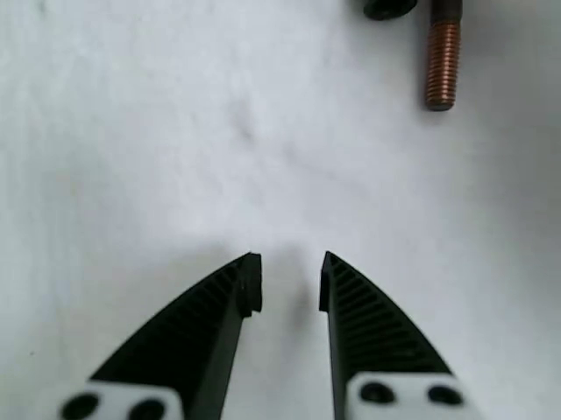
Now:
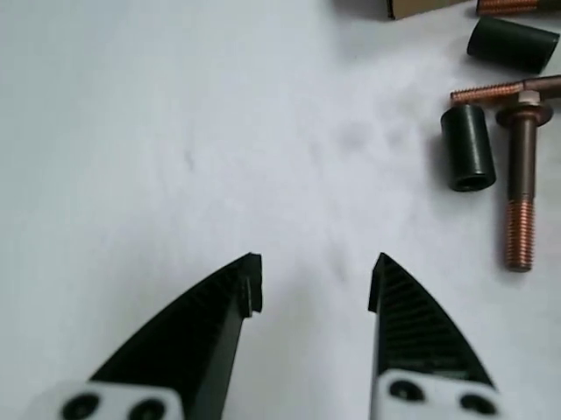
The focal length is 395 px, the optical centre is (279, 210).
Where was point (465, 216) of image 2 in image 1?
[384, 49]
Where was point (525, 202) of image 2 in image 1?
[450, 24]
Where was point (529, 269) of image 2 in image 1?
[451, 105]
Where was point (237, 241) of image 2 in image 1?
[124, 107]
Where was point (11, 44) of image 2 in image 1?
out of view
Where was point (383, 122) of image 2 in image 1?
out of view
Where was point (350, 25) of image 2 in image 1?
out of view
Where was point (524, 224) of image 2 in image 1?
[448, 51]
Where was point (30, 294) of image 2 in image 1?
out of view
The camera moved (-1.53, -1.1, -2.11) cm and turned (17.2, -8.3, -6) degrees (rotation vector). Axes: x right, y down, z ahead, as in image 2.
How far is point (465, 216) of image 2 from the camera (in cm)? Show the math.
Same point in image 1: (384, 49)
Lens distortion: small
With the camera's turn undone = (384, 49) rotated by (-17.2, 8.3, 6) degrees = (449, 185)
Shift in y = 185 - 216 = -31 px
Pixels from centre = 185 - 210 = -25 px
Depth = (focal length · move down - pixels from centre · move ahead) / shift = (395 · (-1.1) - (-25) · (-2.11)) / (-31) = (-434.5 - 52.75) / (-31) = -487.25 / (-31) = 15.7 cm
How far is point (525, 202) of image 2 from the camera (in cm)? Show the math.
Same point in image 1: (450, 24)
Lens distortion: small
With the camera's turn undone = (450, 24) rotated by (-17.2, 8.3, 6) degrees = (517, 167)
Shift in y = 167 - 202 = -35 px
Pixels from centre = 167 - 210 = -43 px
Depth = (focal length · move down - pixels from centre · move ahead) / shift = (395 · (-1.1) - (-43) · (-2.11)) / (-35) = (-434.5 - 90.73) / (-35) = -525.23 / (-35) = 15.0 cm
